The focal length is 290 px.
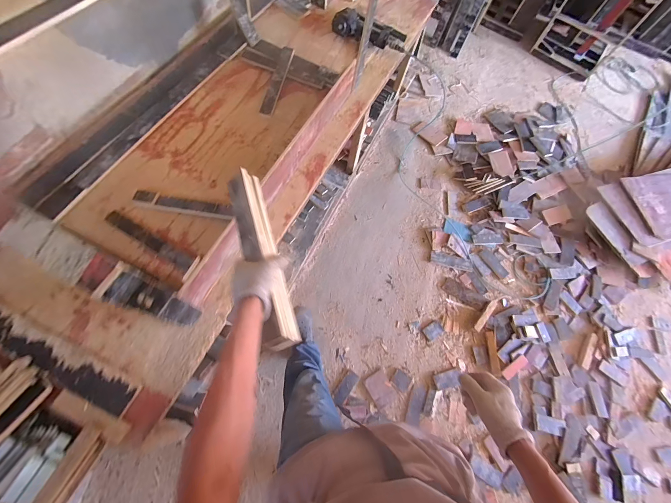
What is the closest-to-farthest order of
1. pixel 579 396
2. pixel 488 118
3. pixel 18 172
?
1. pixel 18 172
2. pixel 579 396
3. pixel 488 118

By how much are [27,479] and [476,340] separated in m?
1.729

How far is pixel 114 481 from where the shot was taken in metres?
1.163

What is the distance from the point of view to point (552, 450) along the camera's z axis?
1.389 metres

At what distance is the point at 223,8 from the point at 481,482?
2480mm

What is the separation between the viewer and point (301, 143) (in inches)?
38.74

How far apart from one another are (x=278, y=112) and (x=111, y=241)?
0.747 m

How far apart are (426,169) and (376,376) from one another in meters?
1.404

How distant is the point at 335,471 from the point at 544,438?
1.525 metres

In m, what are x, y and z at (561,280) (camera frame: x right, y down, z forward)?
(1.412, 0.184, 1.783)

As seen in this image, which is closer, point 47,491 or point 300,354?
point 47,491

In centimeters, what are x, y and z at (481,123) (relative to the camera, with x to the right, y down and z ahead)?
(114.2, -100.2, 224.4)

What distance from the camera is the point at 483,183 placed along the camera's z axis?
189.7 centimetres

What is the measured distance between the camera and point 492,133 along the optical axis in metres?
2.202

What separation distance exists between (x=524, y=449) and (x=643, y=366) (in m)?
1.928

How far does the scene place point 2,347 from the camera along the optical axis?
721 millimetres

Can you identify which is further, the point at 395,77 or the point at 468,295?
the point at 395,77

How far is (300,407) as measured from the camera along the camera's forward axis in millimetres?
758

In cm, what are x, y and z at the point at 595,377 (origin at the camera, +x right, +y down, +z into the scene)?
(143.5, 69.4, 157.7)

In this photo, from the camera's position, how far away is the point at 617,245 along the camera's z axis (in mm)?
1884

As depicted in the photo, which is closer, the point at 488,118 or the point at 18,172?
the point at 18,172

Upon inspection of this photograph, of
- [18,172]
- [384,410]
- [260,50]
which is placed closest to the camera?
[18,172]

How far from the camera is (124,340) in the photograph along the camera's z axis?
78.7cm
